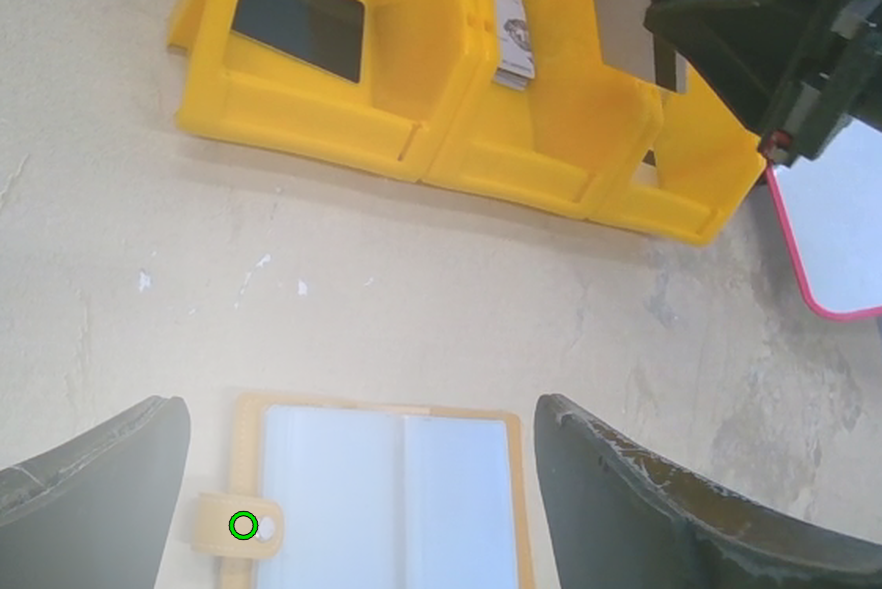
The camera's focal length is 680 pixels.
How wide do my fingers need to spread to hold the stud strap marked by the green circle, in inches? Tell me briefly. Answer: About 0.9in, judging by the image.
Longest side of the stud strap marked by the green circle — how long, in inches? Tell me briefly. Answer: It comes to about 1.3in.
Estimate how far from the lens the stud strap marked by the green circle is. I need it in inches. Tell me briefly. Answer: About 9.8in.
